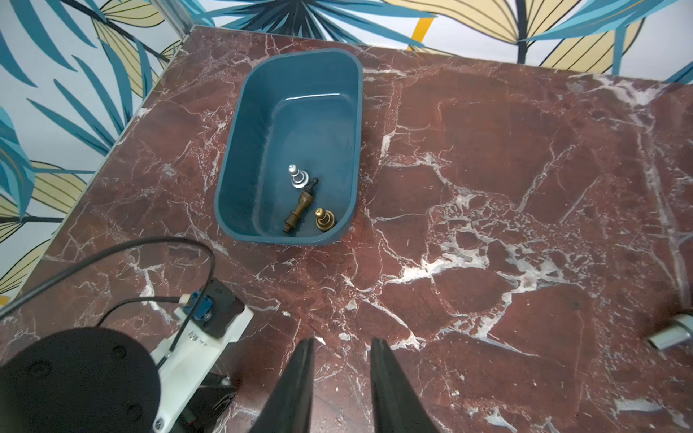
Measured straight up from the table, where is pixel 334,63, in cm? 5.2
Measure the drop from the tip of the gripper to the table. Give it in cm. 18.9
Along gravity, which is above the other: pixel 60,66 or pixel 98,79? pixel 60,66
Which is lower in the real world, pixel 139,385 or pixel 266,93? pixel 266,93
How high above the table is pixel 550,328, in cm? 0.0
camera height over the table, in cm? 29.4
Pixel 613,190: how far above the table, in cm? 0.0
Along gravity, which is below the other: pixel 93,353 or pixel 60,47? pixel 60,47
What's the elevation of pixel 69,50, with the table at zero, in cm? 8.5
